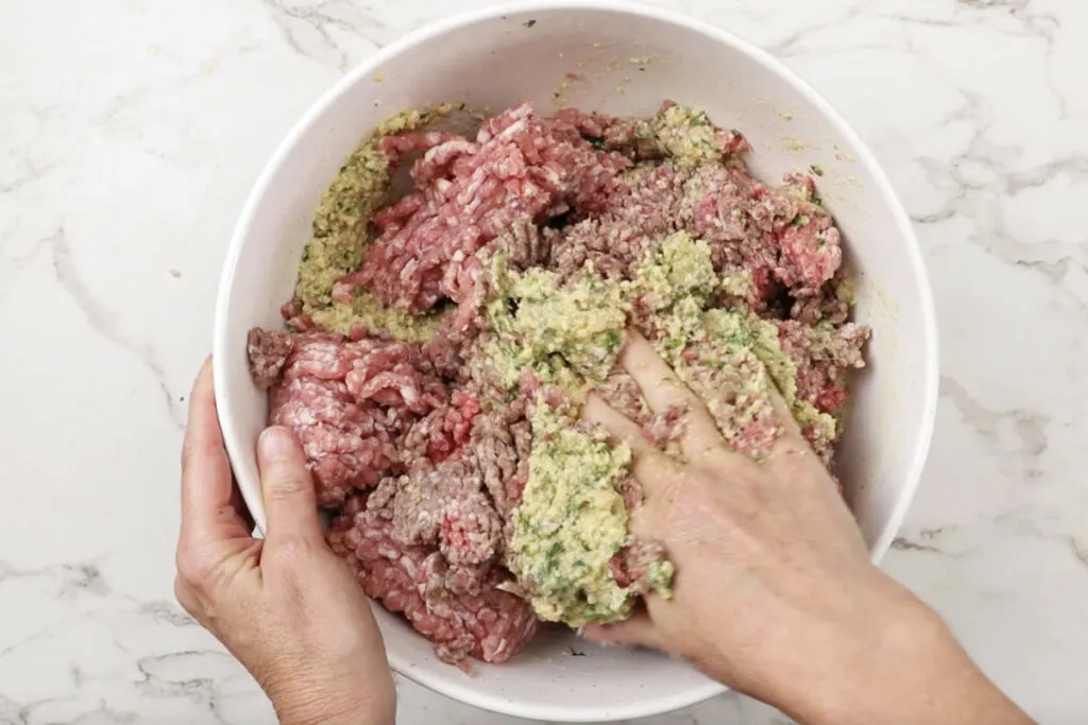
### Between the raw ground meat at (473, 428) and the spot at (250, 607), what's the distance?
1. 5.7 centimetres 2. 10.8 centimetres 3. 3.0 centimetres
2. 10.8 centimetres

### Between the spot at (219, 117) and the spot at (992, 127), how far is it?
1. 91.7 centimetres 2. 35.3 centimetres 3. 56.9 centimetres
2. 35.3 centimetres

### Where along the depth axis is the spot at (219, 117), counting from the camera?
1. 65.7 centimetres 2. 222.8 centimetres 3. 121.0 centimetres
1. 65.7 centimetres

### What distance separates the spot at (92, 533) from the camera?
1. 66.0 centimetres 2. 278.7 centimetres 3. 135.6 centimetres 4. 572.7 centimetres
1. 66.0 centimetres

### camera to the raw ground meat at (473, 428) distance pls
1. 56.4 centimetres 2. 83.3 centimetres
1. 56.4 centimetres

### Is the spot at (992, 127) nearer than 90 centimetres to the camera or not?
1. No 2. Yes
2. Yes

